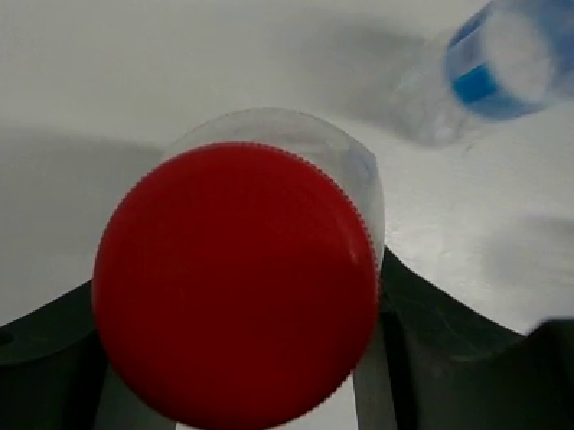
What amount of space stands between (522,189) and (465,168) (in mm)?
40

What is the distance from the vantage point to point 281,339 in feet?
0.242

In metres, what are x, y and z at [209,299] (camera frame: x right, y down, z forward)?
(-0.010, 0.011, 0.073)

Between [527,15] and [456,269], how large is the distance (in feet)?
0.616

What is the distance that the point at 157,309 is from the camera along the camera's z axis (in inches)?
2.89

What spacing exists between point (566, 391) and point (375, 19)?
341 millimetres

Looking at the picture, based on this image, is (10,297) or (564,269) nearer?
(10,297)

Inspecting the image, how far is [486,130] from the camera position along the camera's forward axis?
1.166ft

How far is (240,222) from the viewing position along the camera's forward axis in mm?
73

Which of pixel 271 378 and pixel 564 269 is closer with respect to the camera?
pixel 271 378

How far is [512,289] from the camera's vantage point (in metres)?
0.356

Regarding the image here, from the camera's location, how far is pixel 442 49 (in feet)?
0.950

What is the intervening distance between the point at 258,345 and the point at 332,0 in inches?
12.34

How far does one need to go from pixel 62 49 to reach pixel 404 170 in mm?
220

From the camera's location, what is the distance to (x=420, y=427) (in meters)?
0.065

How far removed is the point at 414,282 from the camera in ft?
0.333

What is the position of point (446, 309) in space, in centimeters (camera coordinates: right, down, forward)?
(2.5, 1.5, 8.9)

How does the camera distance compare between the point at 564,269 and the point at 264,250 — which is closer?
the point at 264,250

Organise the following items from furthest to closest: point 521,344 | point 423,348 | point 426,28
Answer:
point 426,28 → point 423,348 → point 521,344

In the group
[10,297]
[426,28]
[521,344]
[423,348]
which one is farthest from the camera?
[426,28]

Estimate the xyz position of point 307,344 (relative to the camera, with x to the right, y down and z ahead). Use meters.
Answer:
(0.003, 0.016, 0.074)

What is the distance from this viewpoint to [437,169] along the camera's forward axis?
0.352 metres

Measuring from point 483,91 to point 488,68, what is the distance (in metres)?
0.016
